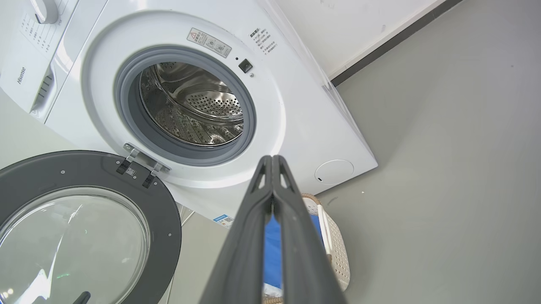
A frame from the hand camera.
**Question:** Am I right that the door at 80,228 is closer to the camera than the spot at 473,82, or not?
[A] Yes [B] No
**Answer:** A

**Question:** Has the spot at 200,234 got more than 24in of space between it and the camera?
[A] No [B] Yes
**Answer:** B

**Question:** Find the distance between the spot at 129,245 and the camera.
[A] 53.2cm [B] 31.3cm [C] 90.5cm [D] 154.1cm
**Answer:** A

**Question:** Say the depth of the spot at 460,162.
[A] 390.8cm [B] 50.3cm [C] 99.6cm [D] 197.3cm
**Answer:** B

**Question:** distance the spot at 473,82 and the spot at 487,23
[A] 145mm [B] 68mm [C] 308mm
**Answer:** C

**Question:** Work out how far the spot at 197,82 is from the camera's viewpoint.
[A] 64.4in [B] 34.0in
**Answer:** B

